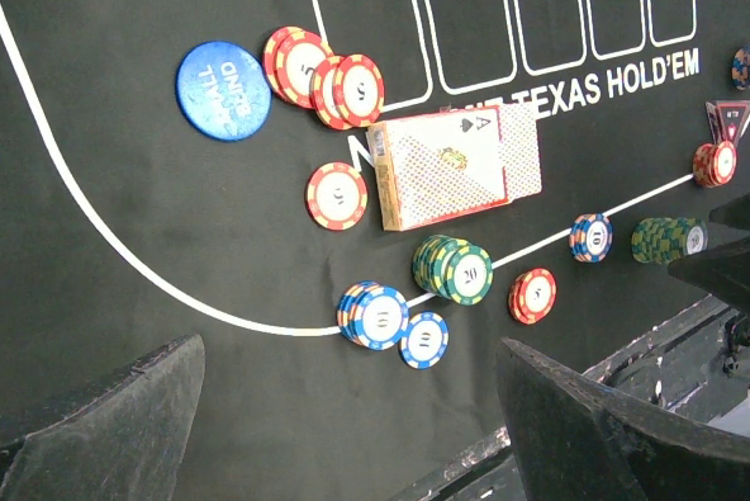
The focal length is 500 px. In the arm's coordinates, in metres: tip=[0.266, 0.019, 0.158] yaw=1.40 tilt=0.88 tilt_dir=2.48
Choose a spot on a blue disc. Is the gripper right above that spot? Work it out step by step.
Blue disc: pixel (224, 91)
Where the gripper would land: (222, 292)
Error right in the image ~ 0.002 m
Error up in the image ~ 0.106 m
Image right, in the arm's axes = (cos(yaw), sin(yaw)) = (cos(1.40), sin(1.40)) = (0.170, 0.985)
Image up, in the arm's axes = (-sin(yaw), cos(yaw)) = (-0.985, 0.170)
Move = error right * image right + error up * image up = 0.002 * (0.170, 0.985) + 0.106 * (-0.985, 0.170) = (-0.104, 0.020) m
Target = tip + move = (0.266, 0.019) + (-0.104, 0.020) = (0.162, 0.039) m
Distance to move = sqrt((-0.104)**2 + 0.020**2) = 0.106 m
Lined up (within 0.02 m)? 0.106 >= 0.02, so no
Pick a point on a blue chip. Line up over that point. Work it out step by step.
Blue chip: pixel (423, 343)
Where the gripper would land: (222, 292)
Error right in the image ~ 0.137 m
Error up in the image ~ -0.043 m
Image right, in the arm's axes = (cos(yaw), sin(yaw)) = (cos(1.40), sin(1.40)) = (0.170, 0.985)
Image up, in the arm's axes = (-sin(yaw), cos(yaw)) = (-0.985, 0.170)
Move = error right * image right + error up * image up = 0.137 * (0.170, 0.985) + (-0.043) * (-0.985, 0.170) = (0.066, 0.128) m
Target = tip + move = (0.266, 0.019) + (0.066, 0.128) = (0.332, 0.147) m
Distance to move = sqrt(0.066**2 + 0.128**2) = 0.144 m
Lined up to begin with (within 0.02 m)? 0.144 >= 0.02, so no
